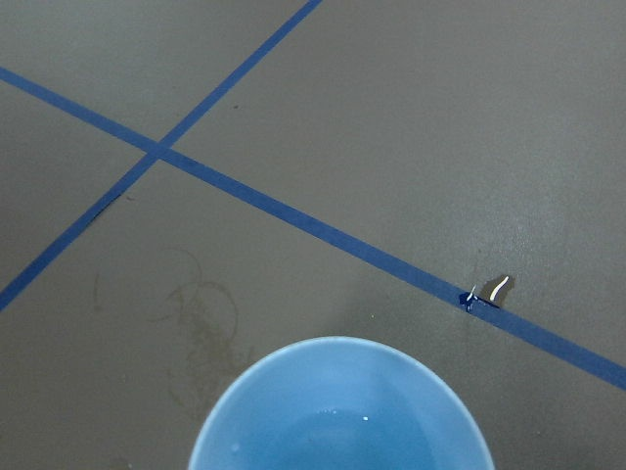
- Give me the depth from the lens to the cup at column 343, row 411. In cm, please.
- Around 19.1 centimeters.
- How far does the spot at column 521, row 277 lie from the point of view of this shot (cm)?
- 22.6 centimeters from the camera.
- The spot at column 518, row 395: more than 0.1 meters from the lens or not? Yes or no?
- yes
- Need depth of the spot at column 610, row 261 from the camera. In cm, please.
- I'd say 22.7 centimeters.
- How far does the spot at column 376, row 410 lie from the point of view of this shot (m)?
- 0.186 meters, roughly.
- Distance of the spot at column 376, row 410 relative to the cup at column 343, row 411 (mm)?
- Roughly 14 millimeters.
